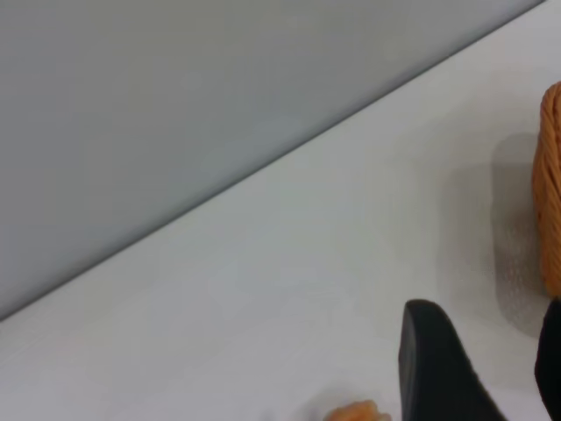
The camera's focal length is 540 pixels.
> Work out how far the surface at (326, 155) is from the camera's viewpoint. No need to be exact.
Approx. 549 millimetres.
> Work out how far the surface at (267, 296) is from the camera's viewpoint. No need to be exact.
Approx. 476 millimetres.
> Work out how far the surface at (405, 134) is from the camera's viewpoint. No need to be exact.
Approx. 557 millimetres.
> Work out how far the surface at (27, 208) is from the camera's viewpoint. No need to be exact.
Approx. 412 millimetres.
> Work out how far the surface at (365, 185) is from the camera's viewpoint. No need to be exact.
Approx. 529 millimetres.
